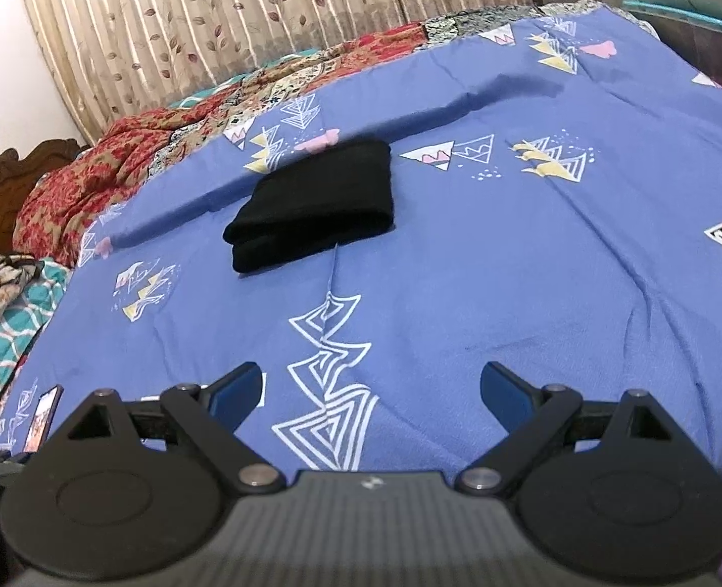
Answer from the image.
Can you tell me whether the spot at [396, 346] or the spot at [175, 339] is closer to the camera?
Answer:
The spot at [396, 346] is nearer.
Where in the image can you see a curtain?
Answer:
[227, 17]
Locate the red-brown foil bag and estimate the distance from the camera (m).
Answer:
I can't answer that: there isn't a red-brown foil bag in the photo.
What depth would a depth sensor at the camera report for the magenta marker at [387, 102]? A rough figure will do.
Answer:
The camera can't see the magenta marker from here.
